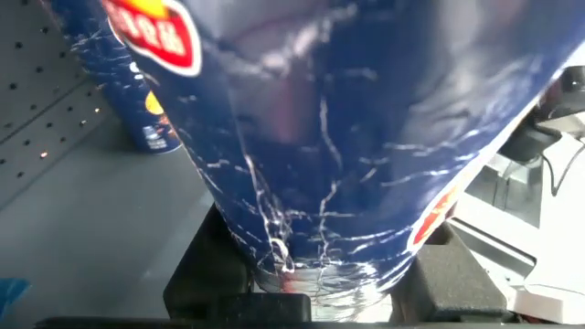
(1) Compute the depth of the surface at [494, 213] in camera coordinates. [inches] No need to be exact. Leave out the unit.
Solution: 14
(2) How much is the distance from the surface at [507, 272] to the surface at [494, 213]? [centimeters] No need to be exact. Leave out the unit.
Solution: 7
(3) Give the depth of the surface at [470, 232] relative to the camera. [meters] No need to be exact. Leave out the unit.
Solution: 0.35
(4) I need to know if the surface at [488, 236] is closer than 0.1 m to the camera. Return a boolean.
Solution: false
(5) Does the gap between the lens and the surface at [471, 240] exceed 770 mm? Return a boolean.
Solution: false
